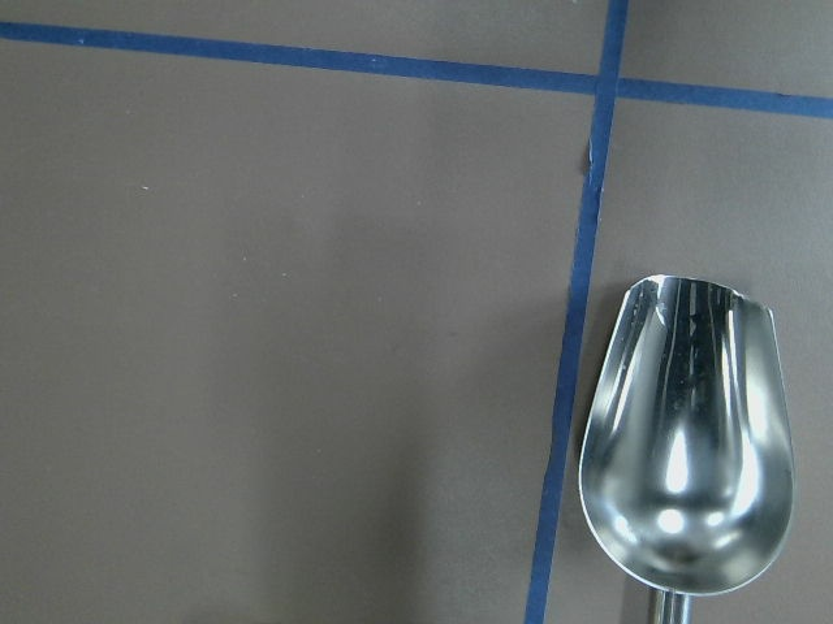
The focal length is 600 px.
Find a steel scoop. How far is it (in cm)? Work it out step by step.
Location: (686, 436)
Edges: (582, 449), (792, 449)
Apparent size = 792 − 582 = 210 px
Physical size ≈ 9.9 cm
Distance = focal length × physical size / apparent size = 600 × 9.9 / 210 = 28.3 cm
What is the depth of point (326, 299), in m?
0.33
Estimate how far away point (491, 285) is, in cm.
31.8
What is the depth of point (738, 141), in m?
0.31
